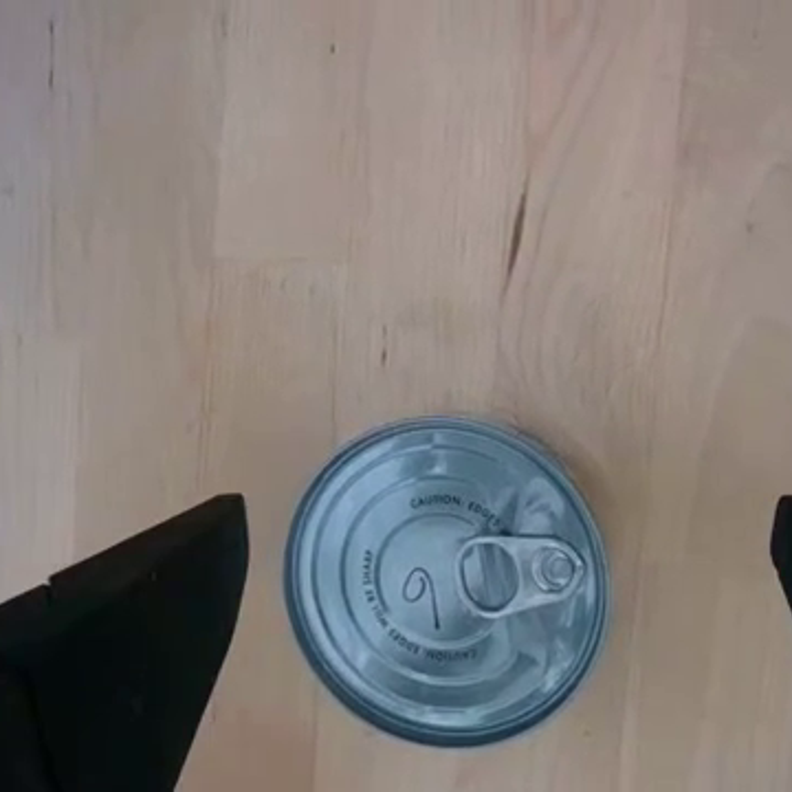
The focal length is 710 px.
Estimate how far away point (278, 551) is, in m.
0.22
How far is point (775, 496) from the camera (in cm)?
20.1
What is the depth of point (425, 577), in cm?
17.7
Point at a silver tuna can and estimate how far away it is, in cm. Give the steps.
Position in the image: (445, 553)
Edge pixels: (446, 419), (446, 744)
Apparent span = 744 - 419 = 325 px
Real span ≈ 7.9 cm
Depth = focal length * real span / apparent span = 710 * 7.9 / 325 = 17.3 cm
